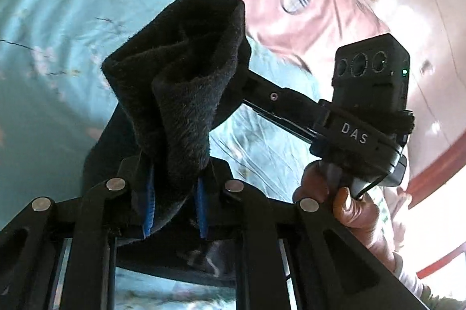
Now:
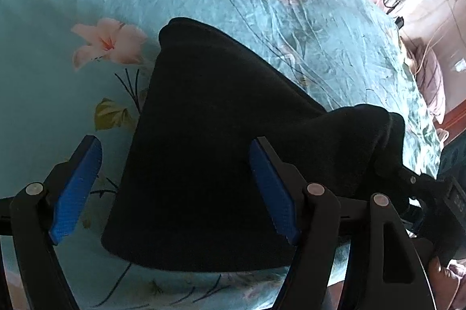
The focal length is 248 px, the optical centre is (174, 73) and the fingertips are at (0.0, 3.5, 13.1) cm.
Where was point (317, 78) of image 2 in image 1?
[257, 169]
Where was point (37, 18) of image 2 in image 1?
[61, 118]
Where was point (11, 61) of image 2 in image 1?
[47, 149]
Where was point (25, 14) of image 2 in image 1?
[53, 113]
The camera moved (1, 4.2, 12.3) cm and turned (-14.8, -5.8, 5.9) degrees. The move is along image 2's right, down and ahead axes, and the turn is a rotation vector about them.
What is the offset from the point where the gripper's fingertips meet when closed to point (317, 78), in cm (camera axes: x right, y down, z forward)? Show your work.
In image 1: (257, 169)
Lens distortion: too large to triangulate
Depth by eye ≈ 30.0 cm
Right of the camera ≈ 19.6 cm
Down from the camera ≈ 0.6 cm
Offset = (right, down, depth) - fingertips = (19.6, 0.6, 30.0) - (0.0, 3.5, 13.1) = (19.6, -2.9, 16.9) cm
Between the fingers? no
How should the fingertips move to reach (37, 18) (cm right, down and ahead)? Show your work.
In image 1: (61, 118)
Lens distortion: too large to triangulate
Depth by eye ≈ 19.2 cm
Right of the camera ≈ -12.2 cm
Down from the camera ≈ -4.9 cm
Offset = (right, down, depth) - fingertips = (-12.2, -4.9, 19.2) - (0.0, 3.5, 13.1) = (-12.2, -8.4, 6.1) cm
Between the fingers? no
